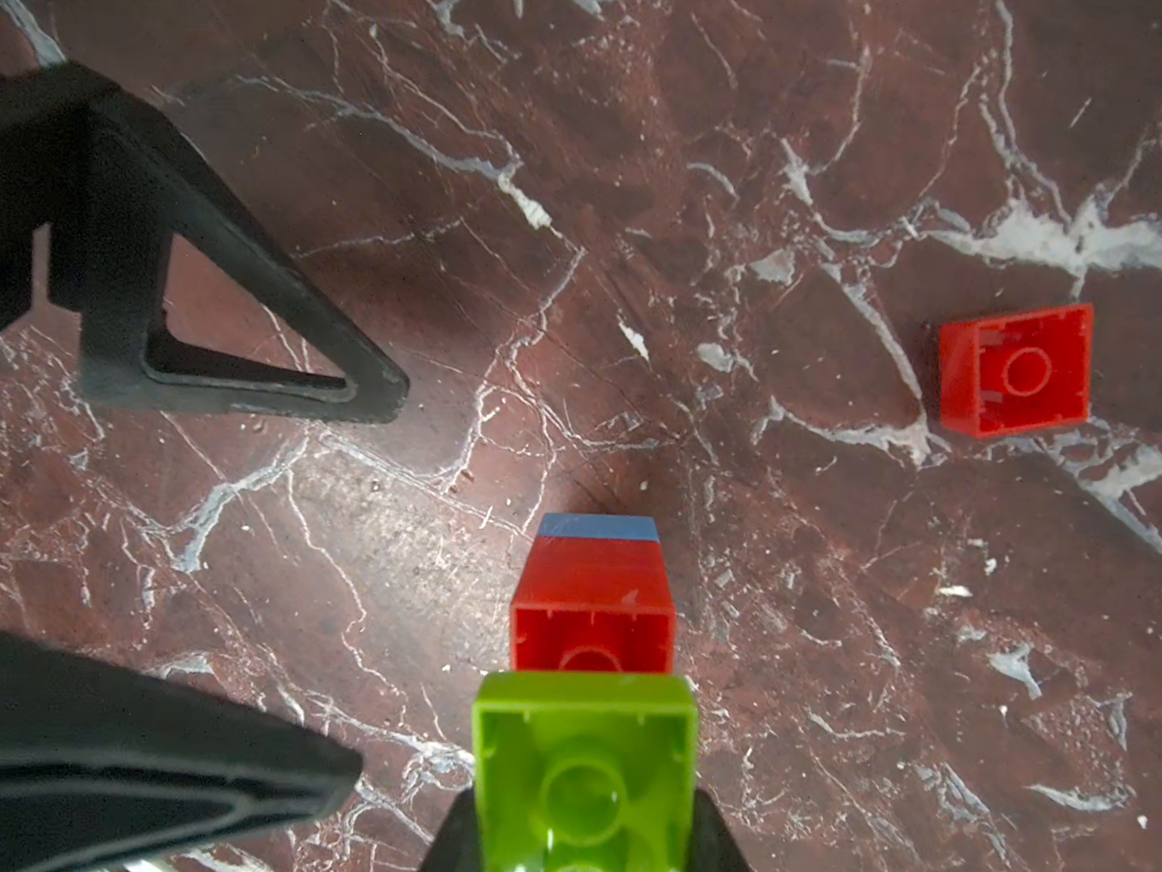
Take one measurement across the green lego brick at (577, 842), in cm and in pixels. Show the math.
Physical size ≈ 3.0 cm
Endpoints: (482, 842), (687, 842)
Size in pixels = 687 - 482 = 205 px
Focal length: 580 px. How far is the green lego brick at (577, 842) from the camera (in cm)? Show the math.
Depth = focal length * physical size / size in pixels = 580 * 3.0 / 205 = 8.5 cm
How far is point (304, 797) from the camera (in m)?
0.080
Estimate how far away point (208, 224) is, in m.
0.125
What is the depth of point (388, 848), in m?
0.250
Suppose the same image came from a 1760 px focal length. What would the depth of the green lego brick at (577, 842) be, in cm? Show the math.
Depth = focal length * physical size / size in pixels = 1760 * 3.0 / 205 = 25.8 cm
